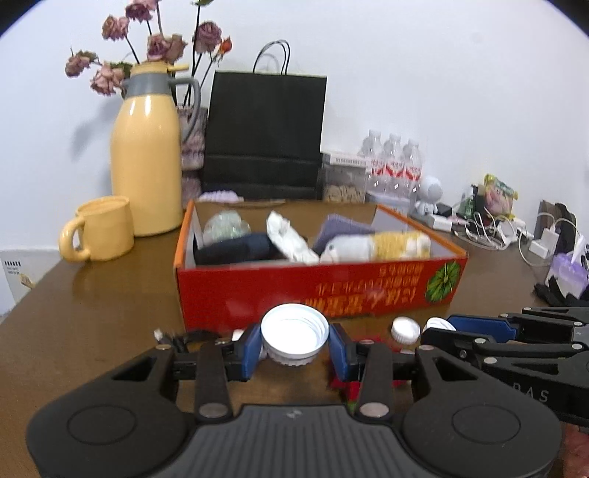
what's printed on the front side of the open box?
it has orange-yellow lettering and a green striped picture near the right end.
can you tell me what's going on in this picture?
a black gripper is holding a round white lid in front of a brown table with an open box of assorted items, a jug, a mug, a black paper bag and other clutter on it.
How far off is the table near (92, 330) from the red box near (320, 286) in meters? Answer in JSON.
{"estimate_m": 0.229}
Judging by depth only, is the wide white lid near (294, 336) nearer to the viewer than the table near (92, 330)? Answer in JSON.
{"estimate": true}
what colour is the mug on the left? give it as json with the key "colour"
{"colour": "yellow"}
